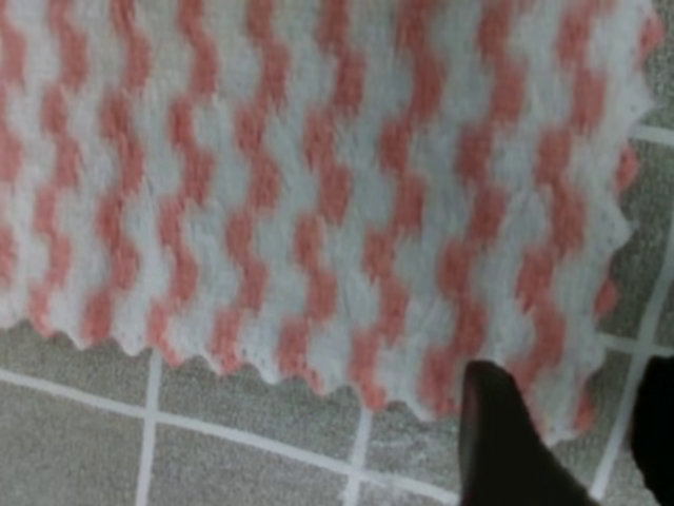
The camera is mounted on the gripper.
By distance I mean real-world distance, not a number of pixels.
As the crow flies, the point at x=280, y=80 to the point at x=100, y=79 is 4.0cm.
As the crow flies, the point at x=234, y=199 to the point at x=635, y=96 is 7.8cm.
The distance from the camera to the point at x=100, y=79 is 13.6cm.
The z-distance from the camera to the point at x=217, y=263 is 13.7cm.
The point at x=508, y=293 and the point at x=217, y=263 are 6.0cm apart.
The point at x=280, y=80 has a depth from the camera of 12.8cm.
